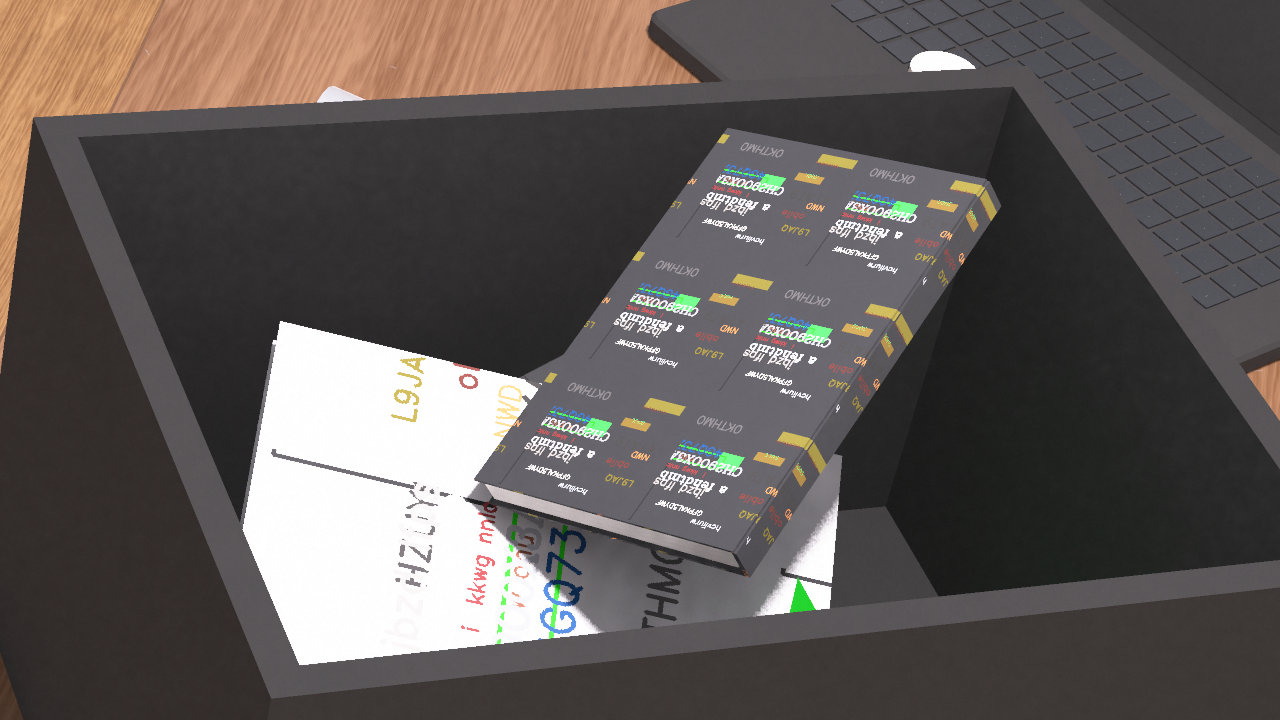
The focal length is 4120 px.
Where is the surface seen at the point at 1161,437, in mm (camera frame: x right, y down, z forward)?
(192, 29, 1517)

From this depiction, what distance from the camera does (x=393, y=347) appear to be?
5.171 ft

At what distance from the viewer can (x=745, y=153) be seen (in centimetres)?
152.6

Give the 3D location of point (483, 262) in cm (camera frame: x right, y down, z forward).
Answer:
(-5.9, -3.7, 156.4)

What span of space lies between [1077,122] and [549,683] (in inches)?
29.75

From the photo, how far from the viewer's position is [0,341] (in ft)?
5.615

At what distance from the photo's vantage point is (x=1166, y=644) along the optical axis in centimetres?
138.9

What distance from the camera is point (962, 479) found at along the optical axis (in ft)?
5.467

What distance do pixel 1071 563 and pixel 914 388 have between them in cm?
13.6

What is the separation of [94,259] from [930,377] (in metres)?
0.417

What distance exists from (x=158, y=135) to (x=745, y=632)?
0.305 m

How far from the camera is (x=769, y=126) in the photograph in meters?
1.571

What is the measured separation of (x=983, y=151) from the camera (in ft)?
5.313

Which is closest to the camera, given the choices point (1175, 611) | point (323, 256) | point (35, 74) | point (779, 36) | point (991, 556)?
point (1175, 611)

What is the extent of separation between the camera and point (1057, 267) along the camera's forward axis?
1.580 meters

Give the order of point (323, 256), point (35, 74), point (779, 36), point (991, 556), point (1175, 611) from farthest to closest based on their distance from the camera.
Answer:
point (35, 74) > point (779, 36) > point (991, 556) > point (323, 256) > point (1175, 611)

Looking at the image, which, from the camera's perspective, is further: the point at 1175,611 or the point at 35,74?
the point at 35,74

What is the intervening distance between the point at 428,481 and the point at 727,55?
53.9 centimetres

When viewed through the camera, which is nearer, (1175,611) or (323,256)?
(1175,611)

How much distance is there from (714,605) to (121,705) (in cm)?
21.7

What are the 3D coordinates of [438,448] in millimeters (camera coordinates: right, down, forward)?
(-72, 32, 1481)

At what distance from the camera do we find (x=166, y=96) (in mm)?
1870
